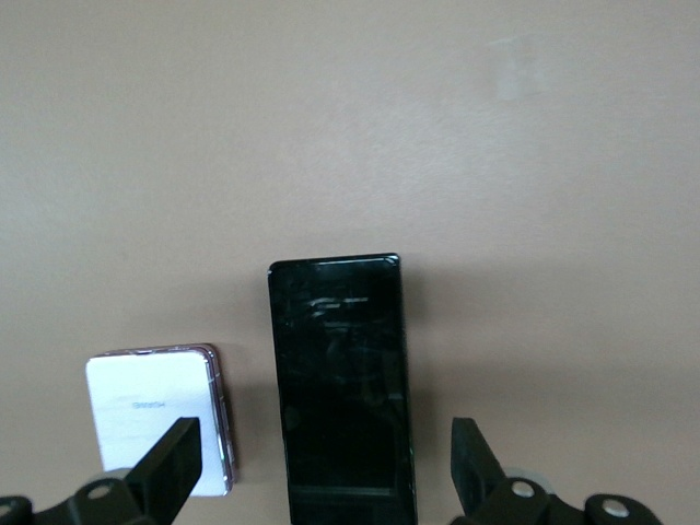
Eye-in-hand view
Work out how far left or right the pale pink-white phone at (154, 410) is from the claw. Answer in inches.
Answer:
4.0 in to the left
The long slim black phone at (340, 383) within 1 in of the fingers' ends?
Answer:
No
Going 6 in along the direction the fingers point: short of the pale pink-white phone at (154, 410) still?
Answer:
No
